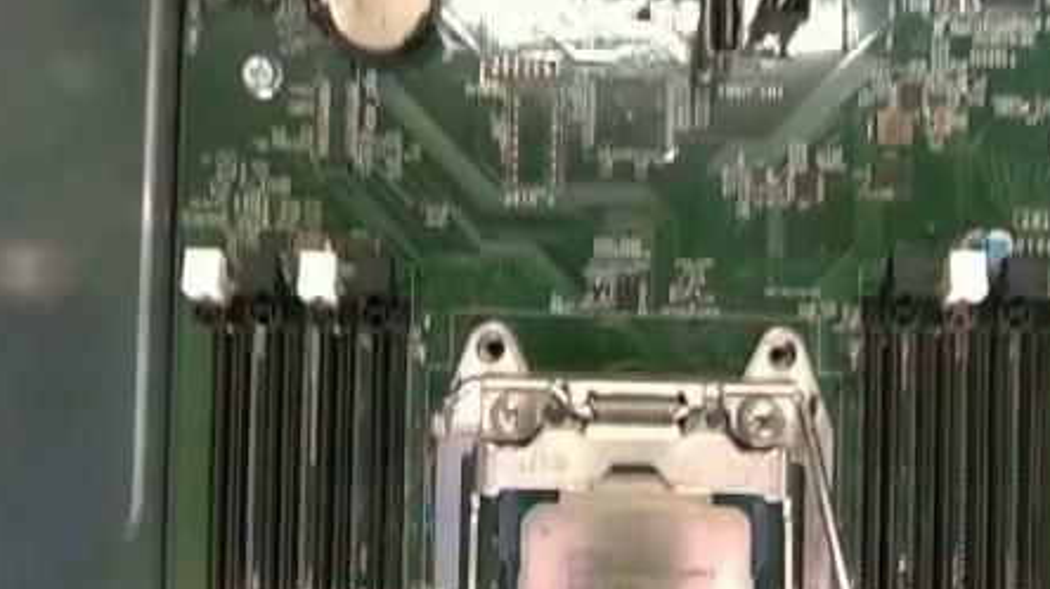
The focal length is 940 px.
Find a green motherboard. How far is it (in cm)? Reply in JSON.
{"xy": [696, 131], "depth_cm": 18.3}
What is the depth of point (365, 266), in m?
0.167
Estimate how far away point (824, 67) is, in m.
0.183
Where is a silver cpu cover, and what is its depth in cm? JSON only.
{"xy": [644, 502], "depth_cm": 17.3}
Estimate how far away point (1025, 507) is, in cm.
17.7
